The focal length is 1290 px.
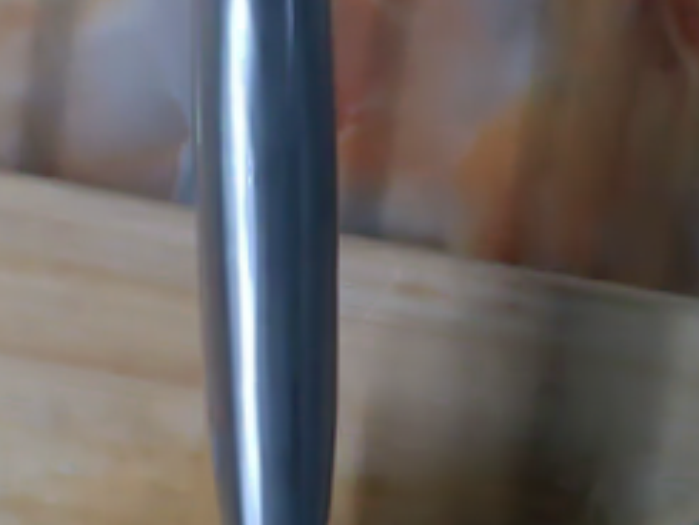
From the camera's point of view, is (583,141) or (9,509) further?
(583,141)

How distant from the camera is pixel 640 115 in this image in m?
0.32

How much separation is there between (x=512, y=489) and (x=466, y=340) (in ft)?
0.12

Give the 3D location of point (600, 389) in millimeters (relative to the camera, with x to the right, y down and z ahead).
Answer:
(59, 30, 304)

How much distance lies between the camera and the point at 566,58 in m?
0.32

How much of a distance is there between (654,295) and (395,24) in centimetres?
8.9

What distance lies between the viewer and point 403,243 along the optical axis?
12.42 inches

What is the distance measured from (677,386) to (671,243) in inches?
1.45

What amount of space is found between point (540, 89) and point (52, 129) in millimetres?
118

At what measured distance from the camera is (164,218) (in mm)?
296

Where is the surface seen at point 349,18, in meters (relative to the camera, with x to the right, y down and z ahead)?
(0.000, -0.058, 0.314)

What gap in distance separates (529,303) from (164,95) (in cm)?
10.0

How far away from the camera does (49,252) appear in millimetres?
295

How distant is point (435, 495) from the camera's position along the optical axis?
11.89 inches

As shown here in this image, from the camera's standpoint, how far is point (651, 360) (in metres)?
0.30

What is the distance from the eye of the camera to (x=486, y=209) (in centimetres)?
31.7

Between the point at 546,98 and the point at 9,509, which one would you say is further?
the point at 546,98

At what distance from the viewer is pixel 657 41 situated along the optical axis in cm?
31.8

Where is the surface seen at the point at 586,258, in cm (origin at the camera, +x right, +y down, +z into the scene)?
(5.8, -0.1, 31.9)

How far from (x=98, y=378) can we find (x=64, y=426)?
0.046 feet
